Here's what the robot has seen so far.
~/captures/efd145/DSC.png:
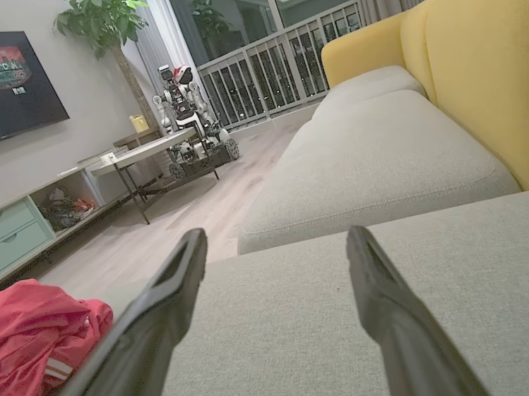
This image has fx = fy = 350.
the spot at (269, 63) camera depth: 4.102m
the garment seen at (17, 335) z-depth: 0.367m
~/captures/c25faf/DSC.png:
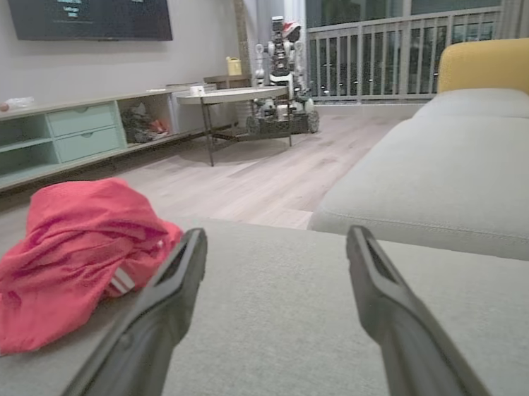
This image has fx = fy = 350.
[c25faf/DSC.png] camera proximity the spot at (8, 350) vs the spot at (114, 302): the spot at (8, 350)
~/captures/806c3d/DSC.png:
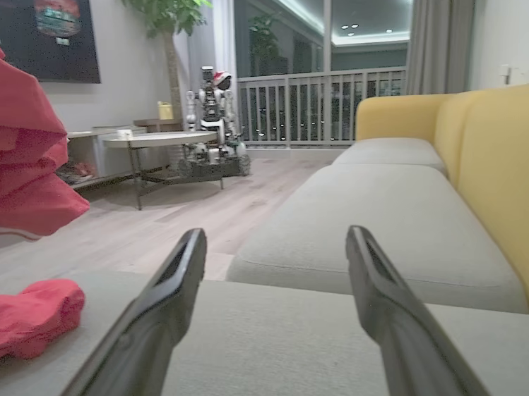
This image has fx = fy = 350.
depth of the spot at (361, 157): 1.863m
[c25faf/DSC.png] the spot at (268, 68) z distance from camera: 3.111m
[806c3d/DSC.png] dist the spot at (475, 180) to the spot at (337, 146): 3.055m
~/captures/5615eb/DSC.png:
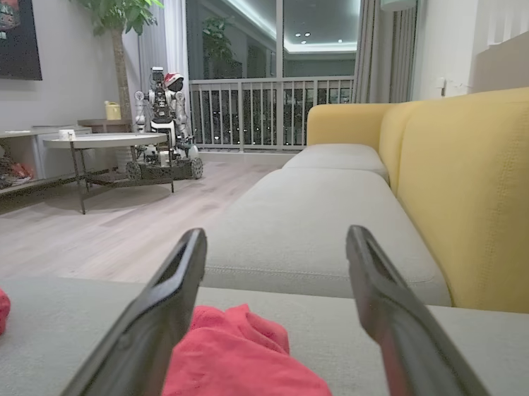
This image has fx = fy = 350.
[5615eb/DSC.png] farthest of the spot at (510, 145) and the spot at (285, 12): the spot at (285, 12)
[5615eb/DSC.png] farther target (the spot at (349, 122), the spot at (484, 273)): the spot at (349, 122)
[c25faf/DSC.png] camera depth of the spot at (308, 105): 3.250m
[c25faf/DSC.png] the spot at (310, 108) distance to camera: 3.272m
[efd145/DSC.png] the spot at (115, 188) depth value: 2.848m
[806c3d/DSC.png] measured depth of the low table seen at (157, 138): 2.355m
